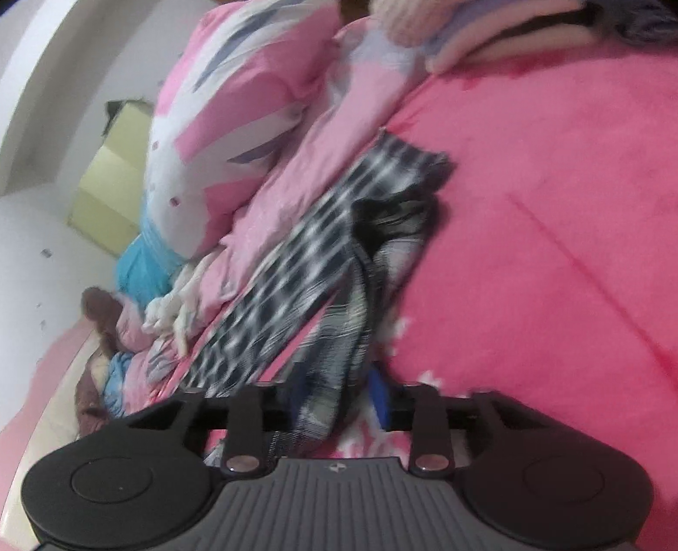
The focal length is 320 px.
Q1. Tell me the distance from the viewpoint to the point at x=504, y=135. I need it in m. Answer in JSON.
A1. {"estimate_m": 0.192}

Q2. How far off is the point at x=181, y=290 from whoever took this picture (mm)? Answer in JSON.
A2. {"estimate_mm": 705}

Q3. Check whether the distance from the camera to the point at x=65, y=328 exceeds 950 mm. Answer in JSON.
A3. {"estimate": true}

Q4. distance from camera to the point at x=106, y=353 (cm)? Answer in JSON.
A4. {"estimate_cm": 112.0}

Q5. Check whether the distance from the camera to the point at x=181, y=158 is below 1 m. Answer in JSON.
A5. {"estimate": true}

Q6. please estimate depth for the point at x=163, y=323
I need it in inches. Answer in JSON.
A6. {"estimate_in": 28.3}

